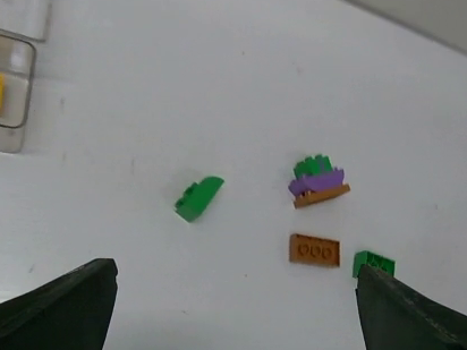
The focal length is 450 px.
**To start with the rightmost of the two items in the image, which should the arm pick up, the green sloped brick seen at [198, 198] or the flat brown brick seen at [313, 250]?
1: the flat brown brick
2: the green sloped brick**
1

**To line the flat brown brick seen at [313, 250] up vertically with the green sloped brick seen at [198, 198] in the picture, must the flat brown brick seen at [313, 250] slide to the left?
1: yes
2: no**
1

